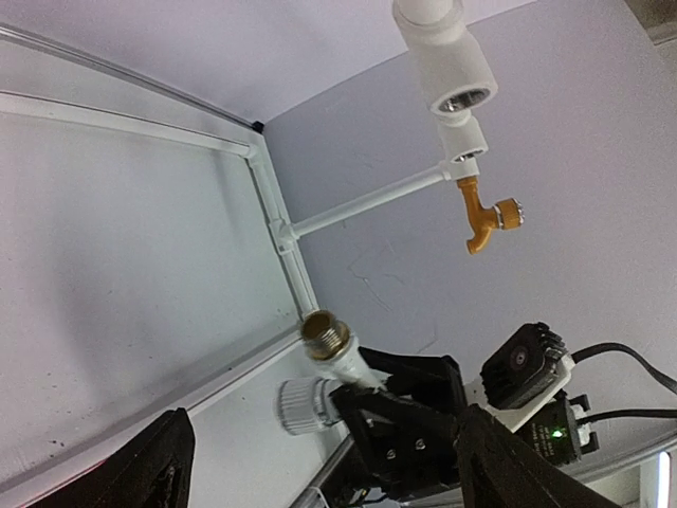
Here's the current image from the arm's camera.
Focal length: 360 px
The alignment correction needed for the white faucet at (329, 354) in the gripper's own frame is 0.1 cm left and 3.6 cm down.
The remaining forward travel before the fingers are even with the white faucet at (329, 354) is 7.2 cm.
